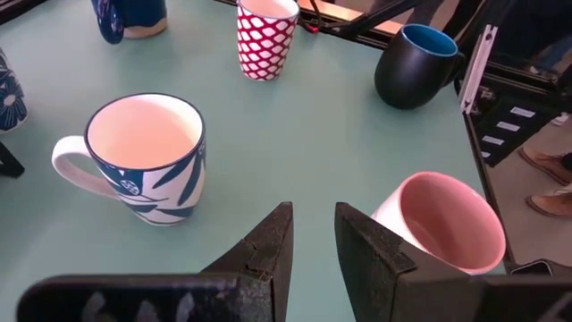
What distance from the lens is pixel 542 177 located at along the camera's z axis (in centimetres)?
170.3

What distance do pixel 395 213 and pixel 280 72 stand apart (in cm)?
30.0

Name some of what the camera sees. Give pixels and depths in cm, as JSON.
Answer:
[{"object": "pink-inside mug", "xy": [447, 223], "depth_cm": 29.6}, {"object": "red-patterned cup", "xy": [266, 36], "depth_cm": 38.6}]

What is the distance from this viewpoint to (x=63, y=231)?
0.261 meters

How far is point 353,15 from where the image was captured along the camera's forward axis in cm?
63.0

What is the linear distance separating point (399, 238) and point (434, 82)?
419 mm

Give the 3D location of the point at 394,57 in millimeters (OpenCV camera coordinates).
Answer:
(157, -157, 426)

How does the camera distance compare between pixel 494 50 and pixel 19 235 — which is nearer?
pixel 19 235

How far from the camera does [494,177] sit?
1.632 meters

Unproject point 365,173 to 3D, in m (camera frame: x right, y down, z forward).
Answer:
(0.099, 0.012, 0.373)

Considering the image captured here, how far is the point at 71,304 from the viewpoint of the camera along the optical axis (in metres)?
0.036

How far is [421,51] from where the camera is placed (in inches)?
15.51

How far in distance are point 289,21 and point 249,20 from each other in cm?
5.2

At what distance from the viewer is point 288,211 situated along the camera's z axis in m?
0.097

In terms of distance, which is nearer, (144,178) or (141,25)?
(144,178)

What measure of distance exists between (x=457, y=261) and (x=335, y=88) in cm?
30.4

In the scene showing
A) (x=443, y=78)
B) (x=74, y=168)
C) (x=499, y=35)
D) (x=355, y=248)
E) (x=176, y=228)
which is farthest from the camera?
(x=499, y=35)

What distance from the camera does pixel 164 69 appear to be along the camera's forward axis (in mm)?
422
